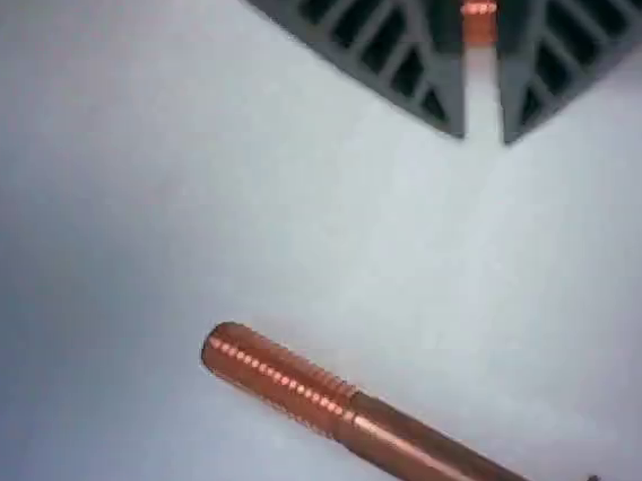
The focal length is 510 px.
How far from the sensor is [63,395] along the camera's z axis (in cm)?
17.1

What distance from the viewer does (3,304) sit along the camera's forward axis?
6.51 inches

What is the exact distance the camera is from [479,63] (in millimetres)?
193

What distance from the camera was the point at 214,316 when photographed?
0.180 meters

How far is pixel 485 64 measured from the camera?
19.4 cm

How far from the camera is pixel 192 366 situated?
0.179m

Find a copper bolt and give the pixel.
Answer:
(393,433)
